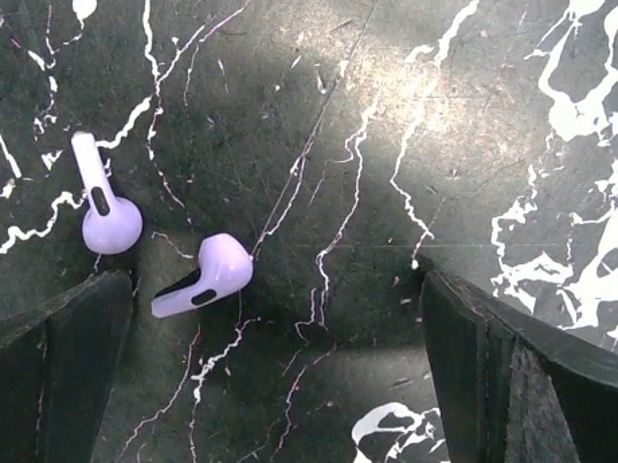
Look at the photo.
Figure out whether point (325, 167) or point (528, 423) is nearer the camera.
=> Point (528, 423).
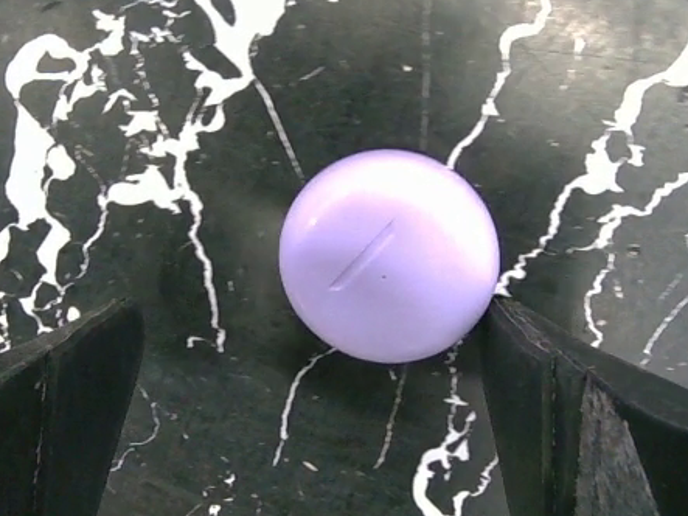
Figure out whether point (676, 420) or point (298, 86) is nearer the camera.
=> Point (676, 420).
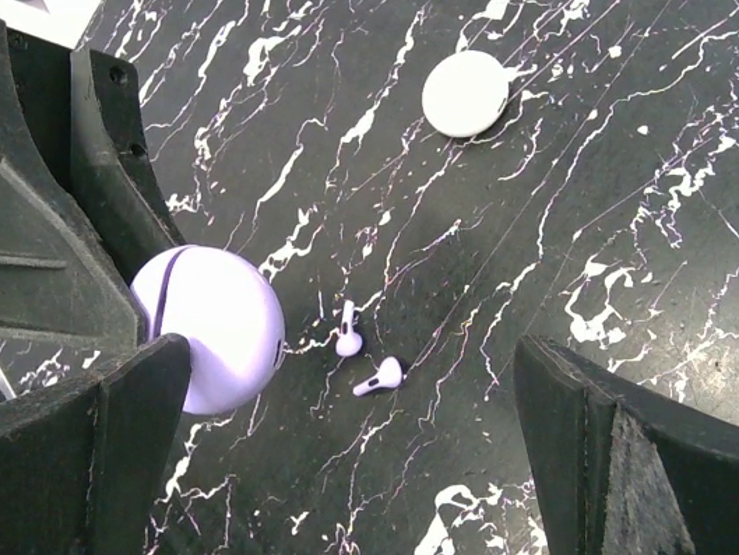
Figure out whether point (451, 147) or point (2, 506) is nearer the camera.
=> Point (2, 506).
